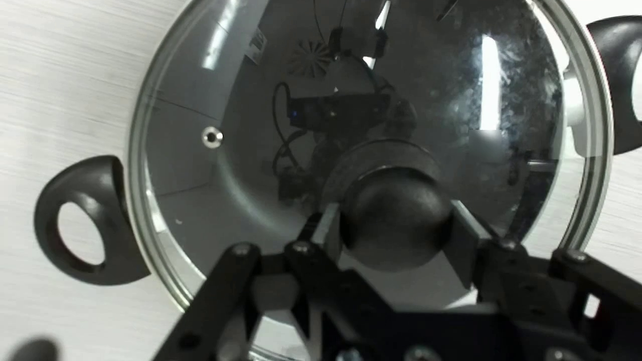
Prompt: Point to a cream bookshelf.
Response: This image doesn't seem to have a cream bookshelf in it.

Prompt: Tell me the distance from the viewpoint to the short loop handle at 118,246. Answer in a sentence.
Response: The depth is 22.7 cm.

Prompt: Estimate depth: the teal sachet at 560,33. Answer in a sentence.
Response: I can't spot any teal sachet.

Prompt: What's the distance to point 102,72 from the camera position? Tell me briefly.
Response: Looks like 30.5 cm.

